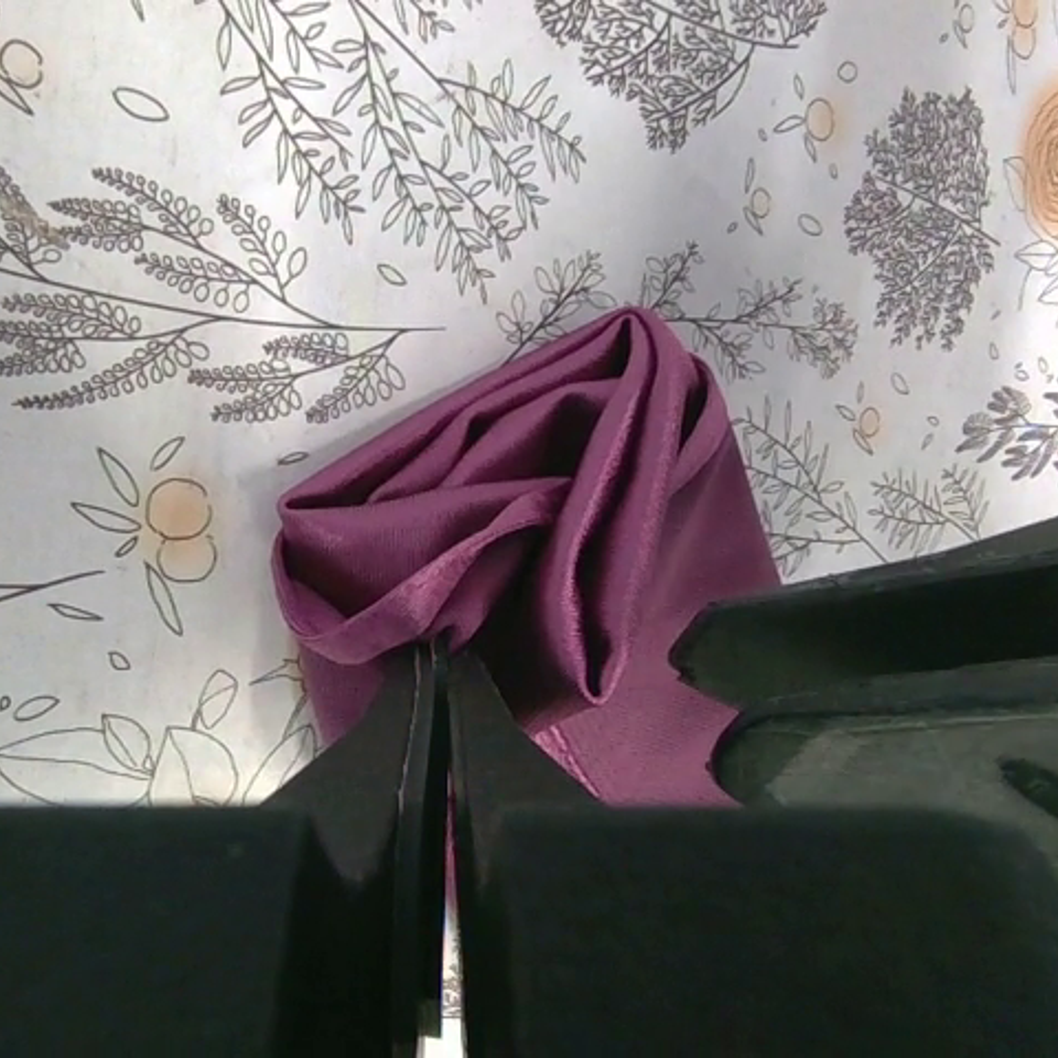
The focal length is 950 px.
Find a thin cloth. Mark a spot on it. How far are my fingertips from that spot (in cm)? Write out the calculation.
Where the fingertips would meet: at (442, 659), depth ≈ 14.9 cm
Thin cloth: at (532, 527), depth ≈ 15.3 cm
Ahead = object depth - fingertip depth = 15.3 - 14.9 = 0.4 cm
Right of the fingertips ≈ 1.4 cm
Down from the fingertips ≈ -2.1 cm
Straight-line distance = √(ahead² + right² + down²) = √(0.4² + 1.4² + (-2.1)²) = 2.6 cm
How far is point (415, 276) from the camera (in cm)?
16.7
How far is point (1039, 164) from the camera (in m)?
0.252
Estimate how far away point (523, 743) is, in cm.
9.9
